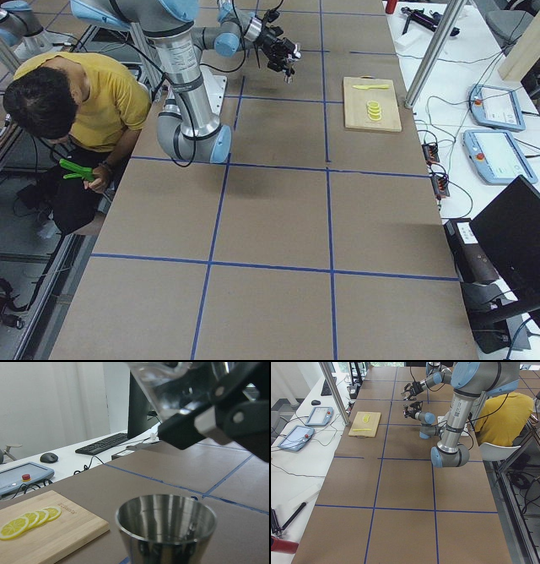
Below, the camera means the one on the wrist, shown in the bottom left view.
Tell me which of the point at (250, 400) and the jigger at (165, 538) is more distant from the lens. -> jigger at (165, 538)
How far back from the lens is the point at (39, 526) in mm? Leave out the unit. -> 466
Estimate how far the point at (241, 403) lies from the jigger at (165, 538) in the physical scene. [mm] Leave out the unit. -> 159
